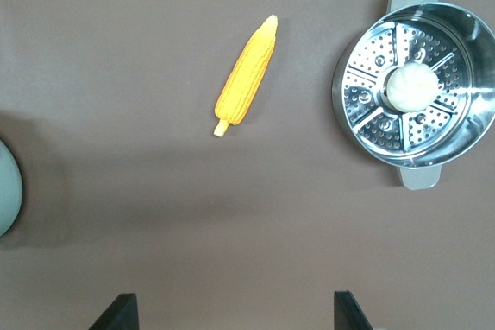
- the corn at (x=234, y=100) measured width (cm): 4.8
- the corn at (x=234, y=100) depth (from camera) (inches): 20.9
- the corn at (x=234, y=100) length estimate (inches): 8.2
